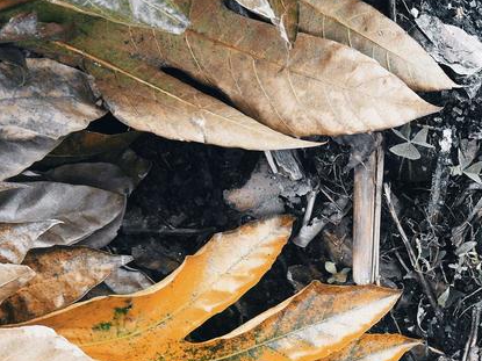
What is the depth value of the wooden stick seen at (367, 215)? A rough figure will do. 81 cm.
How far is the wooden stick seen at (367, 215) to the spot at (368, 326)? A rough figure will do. 8 cm.
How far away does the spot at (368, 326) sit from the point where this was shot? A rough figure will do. 78 cm.
